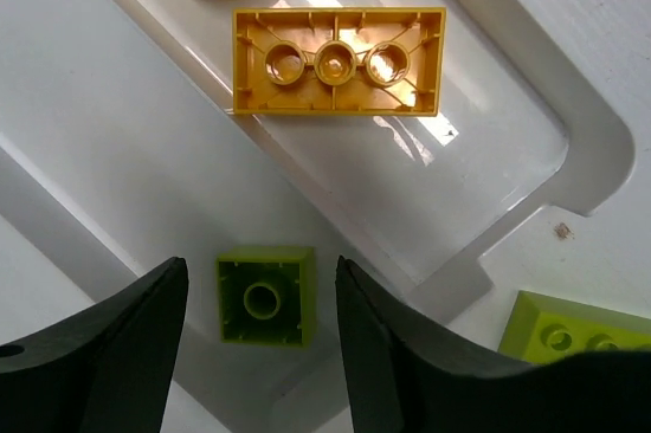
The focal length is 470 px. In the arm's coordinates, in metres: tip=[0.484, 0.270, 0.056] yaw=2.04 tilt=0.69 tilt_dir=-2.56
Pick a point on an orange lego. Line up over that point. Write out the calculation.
Orange lego: at (336, 60)
Spot straight below the gripper: (266, 258)
Gap right in the picture ≈ 0.023 m
Gap up in the picture ≈ 0.065 m
Picture right, in the arm's axes = (cos(yaw), sin(yaw)) = (cos(2.04), sin(2.04)) = (-0.452, 0.892)
Picture up, in the arm's axes = (-sin(yaw), cos(yaw)) = (-0.892, -0.452)
Move = gap right · picture right + gap up · picture up = 0.023 · (-0.452, 0.892) + 0.065 · (-0.892, -0.452) = (-0.068, -0.009) m
New position = tip + move = (0.484, 0.270) + (-0.068, -0.009) = (0.416, 0.261) m
Distance to move = √((-0.068)² + (-0.009)²) = 0.069 m
Lined up before the move (within 0.02 m)? 0.069 ≥ 0.02, so no
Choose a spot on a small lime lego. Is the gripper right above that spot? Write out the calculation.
Small lime lego: at (266, 293)
Spot straight below the gripper: (266, 258)
Gap right in the picture ≈ 0.000 m
Gap up in the picture ≈ -0.015 m
Picture right, in the arm's axes = (cos(yaw), sin(yaw)) = (cos(2.04), sin(2.04)) = (-0.452, 0.892)
Picture up, in the arm's axes = (-sin(yaw), cos(yaw)) = (-0.892, -0.452)
Move = gap right · picture right + gap up · picture up = 0.000 · (-0.452, 0.892) + (-0.015) · (-0.892, -0.452) = (0.013, 0.007) m
New position = tip + move = (0.484, 0.270) + (0.013, 0.007) = (0.497, 0.277) m
Distance to move = √(0.013² + 0.007²) = 0.015 m
Lined up (within 0.02 m)? 0.015 < 0.02, so yes
